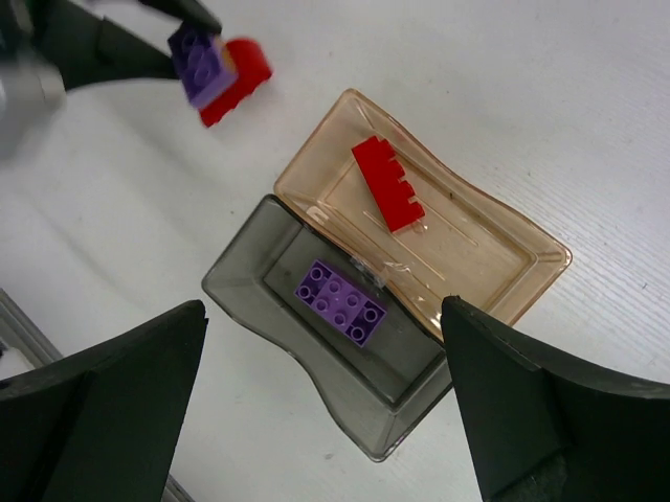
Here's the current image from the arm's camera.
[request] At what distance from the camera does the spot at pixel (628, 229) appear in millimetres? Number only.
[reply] 256
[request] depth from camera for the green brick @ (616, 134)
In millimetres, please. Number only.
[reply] No green brick visible
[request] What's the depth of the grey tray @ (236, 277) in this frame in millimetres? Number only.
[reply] 304
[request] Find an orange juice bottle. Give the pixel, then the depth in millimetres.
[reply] No orange juice bottle in view
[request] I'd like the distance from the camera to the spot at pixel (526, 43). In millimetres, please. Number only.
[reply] 275
